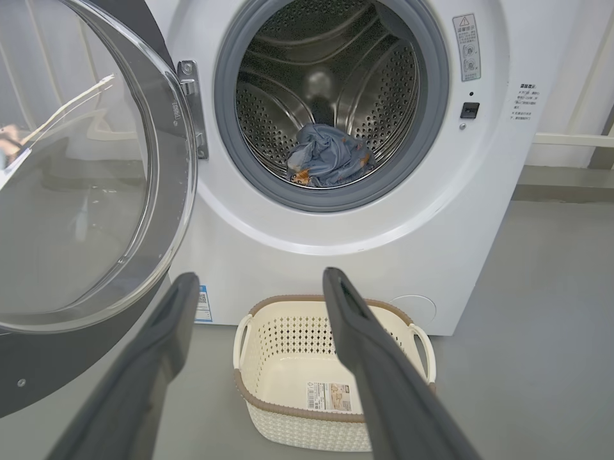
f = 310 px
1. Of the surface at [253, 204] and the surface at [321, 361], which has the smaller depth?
The surface at [253, 204].
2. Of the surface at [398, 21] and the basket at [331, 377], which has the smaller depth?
The surface at [398, 21].
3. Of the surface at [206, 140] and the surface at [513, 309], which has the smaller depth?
The surface at [206, 140].
